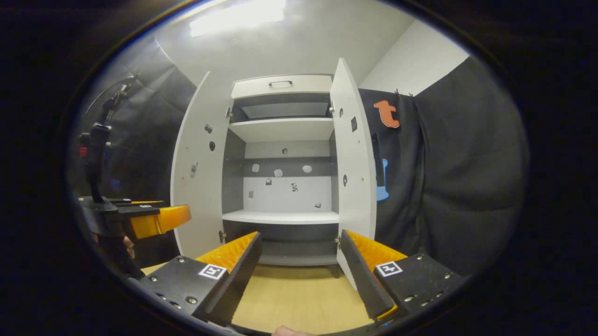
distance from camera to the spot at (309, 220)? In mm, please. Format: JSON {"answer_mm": 500}
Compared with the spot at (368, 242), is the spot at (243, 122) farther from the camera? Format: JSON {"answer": true}
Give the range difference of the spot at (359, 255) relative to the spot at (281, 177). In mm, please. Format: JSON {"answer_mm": -695}
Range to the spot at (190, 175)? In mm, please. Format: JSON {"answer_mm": 335}
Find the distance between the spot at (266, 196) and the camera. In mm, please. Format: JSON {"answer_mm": 773}
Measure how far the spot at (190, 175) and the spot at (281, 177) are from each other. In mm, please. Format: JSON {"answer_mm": 498}
